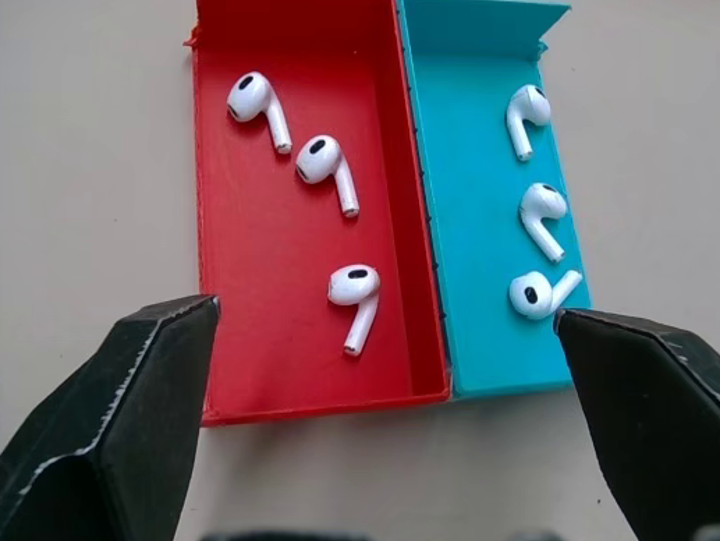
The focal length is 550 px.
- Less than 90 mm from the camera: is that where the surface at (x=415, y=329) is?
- No.
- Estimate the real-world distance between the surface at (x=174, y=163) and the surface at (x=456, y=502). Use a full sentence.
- Going straight from the surface at (x=174, y=163) to the surface at (x=456, y=502) covers 155 mm.
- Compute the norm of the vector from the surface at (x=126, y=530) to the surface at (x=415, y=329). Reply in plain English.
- Straight-line distance, the surface at (x=126, y=530) to the surface at (x=415, y=329): 134 mm.
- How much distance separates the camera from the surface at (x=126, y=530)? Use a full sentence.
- In this image, the depth of the surface at (x=126, y=530) is roughly 61 mm.
